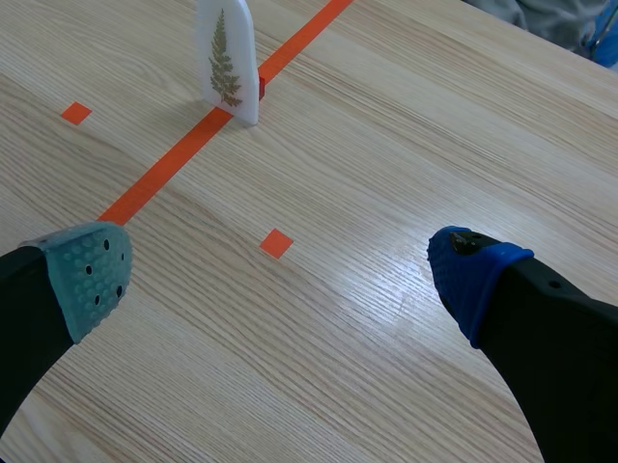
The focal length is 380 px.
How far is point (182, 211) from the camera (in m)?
0.305
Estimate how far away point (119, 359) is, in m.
0.254
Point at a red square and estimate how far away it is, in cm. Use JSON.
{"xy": [277, 242], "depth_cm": 30.3}
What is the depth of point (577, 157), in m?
0.377
